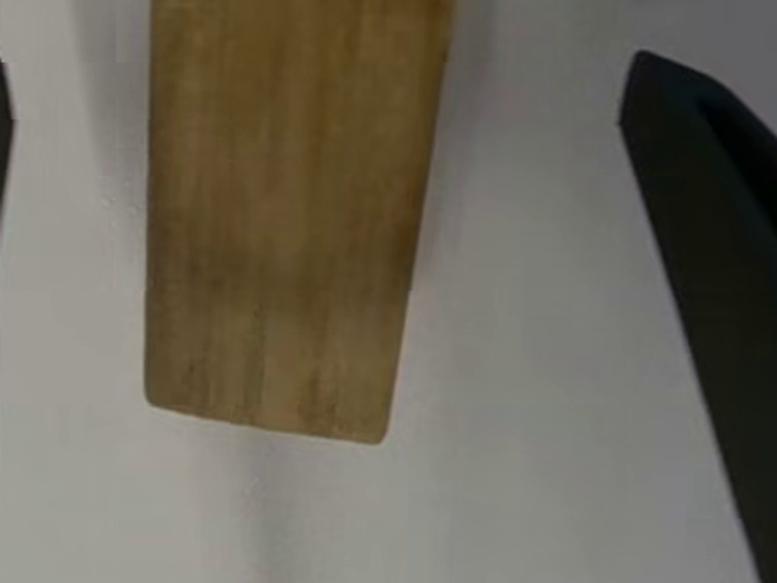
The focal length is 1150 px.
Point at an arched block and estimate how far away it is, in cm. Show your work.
Location: (300, 154)
Endpoints: (148, 123), (431, 163)
Size in the image = √((431 - 148)² + (163 - 123)²) = 286 px
True size ≈ 2.7 cm
Distance from the camera = focal length × true size / size in the image = 1150 × 2.7 / 286 = 10.9 cm
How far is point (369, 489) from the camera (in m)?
0.176
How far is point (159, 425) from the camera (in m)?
0.179
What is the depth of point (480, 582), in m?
0.182
